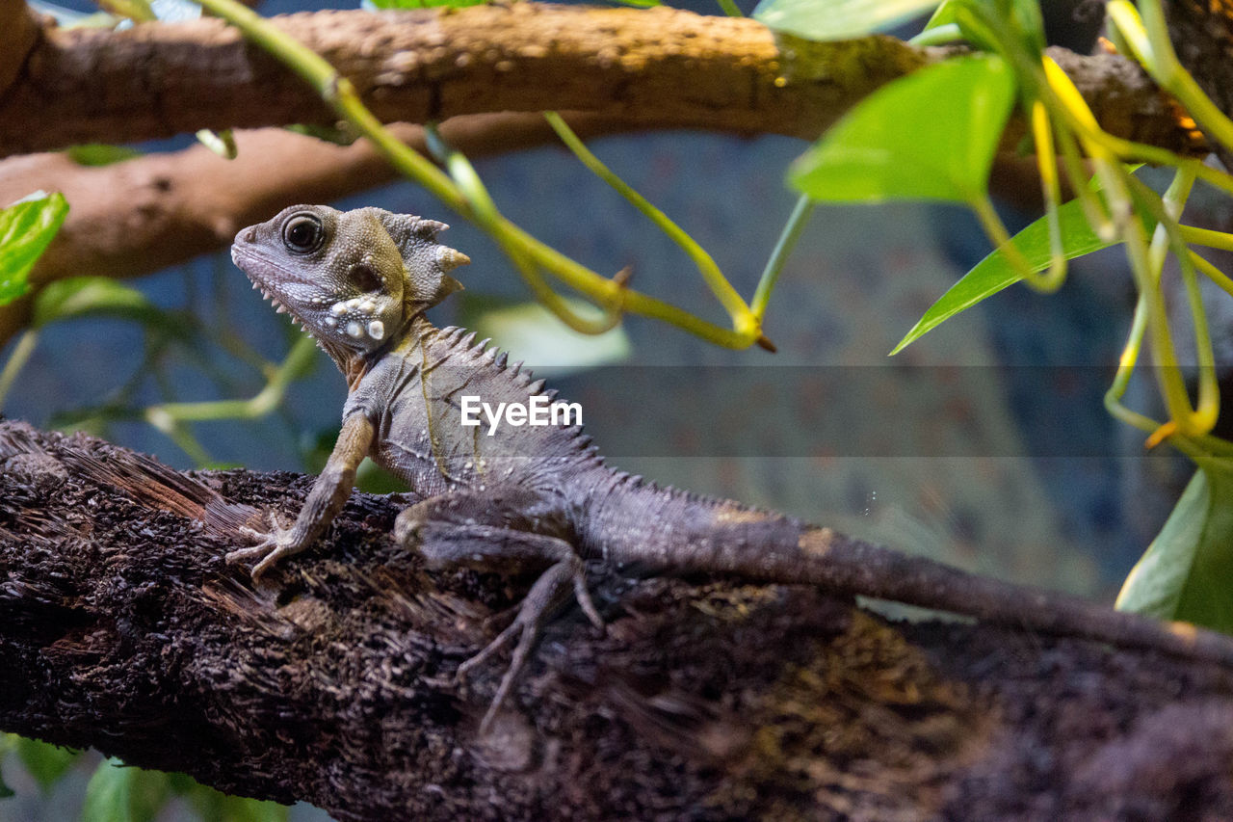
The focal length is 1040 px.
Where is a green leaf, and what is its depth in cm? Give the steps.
Location: (1007, 272)
Endpoints: (890, 353), (1152, 223)
Size in pixels = √((1152 - 890)² + (353 - 223)²) = 292 px
True size ≈ 8.0 cm
Distance from the camera = focal length · true size / size in pixels = 1040 · 8.0 / 292 = 28.5 cm
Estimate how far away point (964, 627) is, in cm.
23.4
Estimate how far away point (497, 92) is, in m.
0.30
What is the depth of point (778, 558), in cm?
25.2
